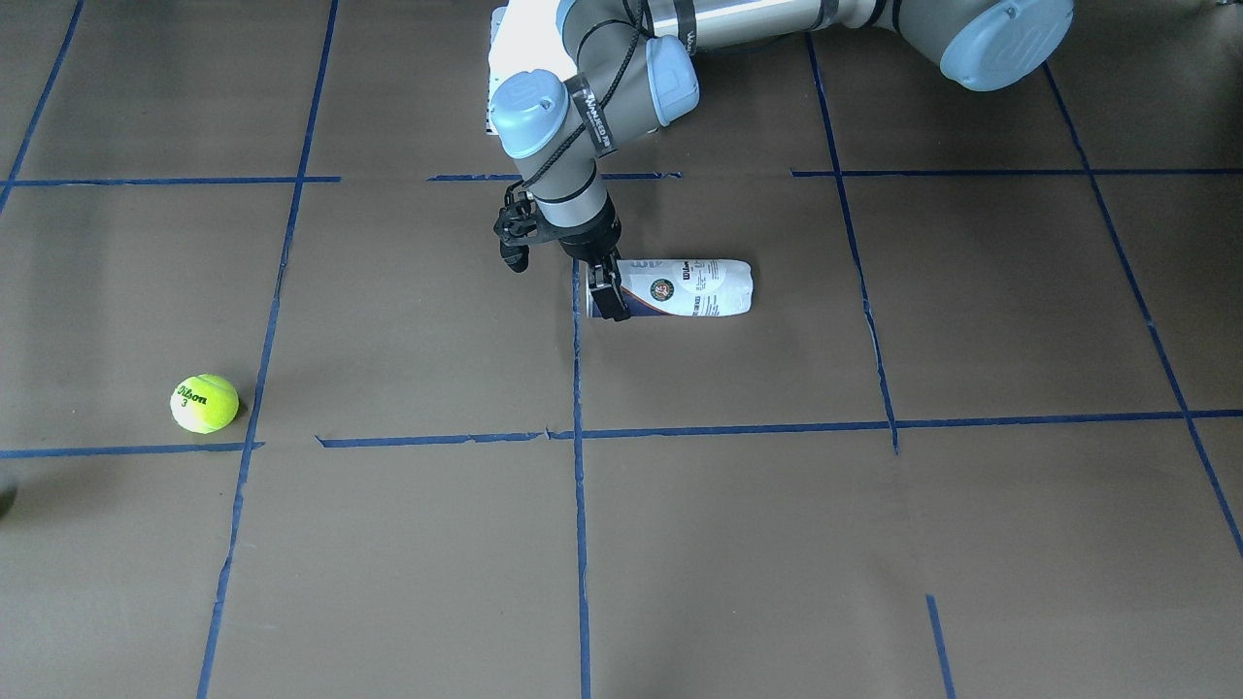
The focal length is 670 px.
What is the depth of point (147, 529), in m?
0.768
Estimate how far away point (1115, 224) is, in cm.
100.7
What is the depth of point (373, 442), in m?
0.818
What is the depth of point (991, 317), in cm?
92.9
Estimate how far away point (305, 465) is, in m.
0.805
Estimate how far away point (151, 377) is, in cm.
84.2
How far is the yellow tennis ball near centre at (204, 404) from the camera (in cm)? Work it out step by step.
Physical size ≈ 7.1 cm
Edge pixels: (204, 375), (204, 434)
Size in pixels = 434 - 375 = 59 px
Distance = focal length × physical size / size in pixels = 670 × 7.1 / 59 = 80.6 cm
